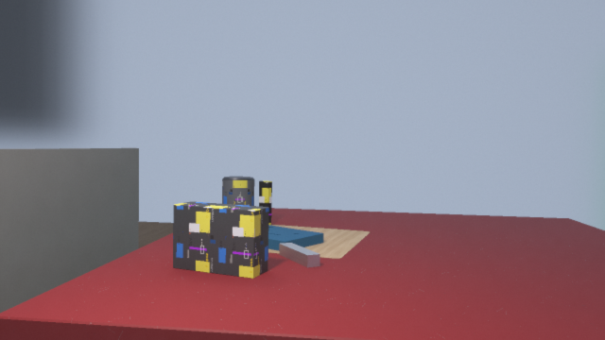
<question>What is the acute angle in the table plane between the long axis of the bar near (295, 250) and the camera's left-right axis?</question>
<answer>roughly 62°</answer>
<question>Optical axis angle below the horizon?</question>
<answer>roughly 3°</answer>
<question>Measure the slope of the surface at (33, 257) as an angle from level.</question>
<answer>roughly 90°</answer>
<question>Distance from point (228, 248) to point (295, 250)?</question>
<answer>roughly 13.3 centimetres</answer>
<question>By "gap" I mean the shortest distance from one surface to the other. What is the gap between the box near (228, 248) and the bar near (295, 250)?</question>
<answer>roughly 6.4 centimetres</answer>
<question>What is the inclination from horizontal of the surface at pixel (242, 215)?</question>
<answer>roughly 90°</answer>
